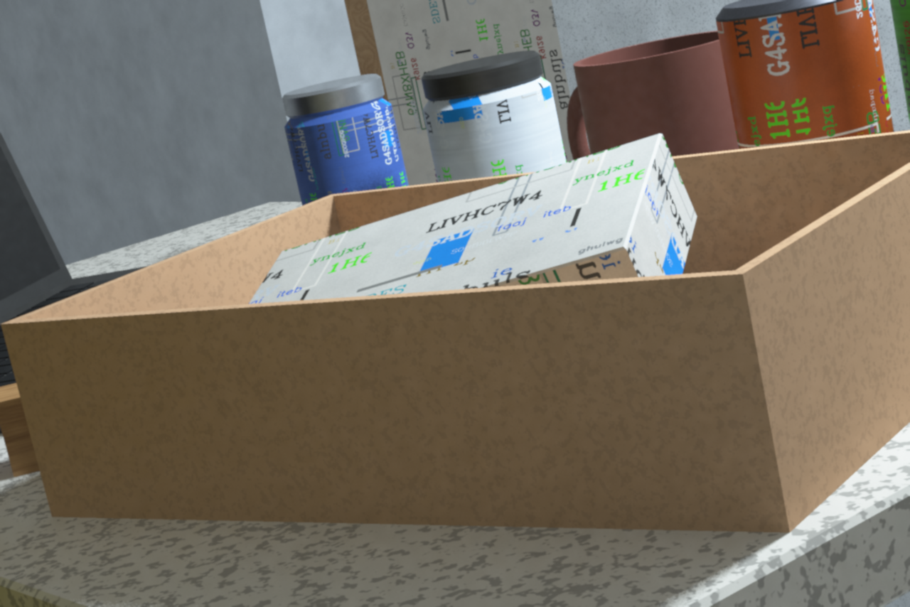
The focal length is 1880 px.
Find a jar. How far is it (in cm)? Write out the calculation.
Position in the image: (343, 138)
Edges: (289, 150), (395, 127)
Apparent size = sqrt((395 - 289)^2 + (150 - 127)^2) = 108 px
True size ≈ 6.8 cm
Depth = focal length * true size / apparent size = 1880 * 6.8 / 108 = 118.4 cm
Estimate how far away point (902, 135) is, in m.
0.68
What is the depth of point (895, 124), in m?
1.38
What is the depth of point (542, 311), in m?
0.55
